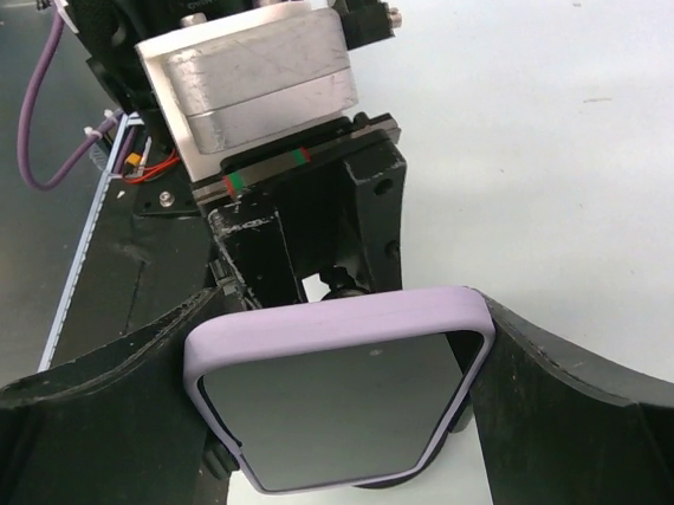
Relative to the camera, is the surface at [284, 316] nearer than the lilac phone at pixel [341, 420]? yes
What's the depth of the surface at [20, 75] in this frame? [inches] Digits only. 22.6
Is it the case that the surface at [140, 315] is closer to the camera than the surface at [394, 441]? no
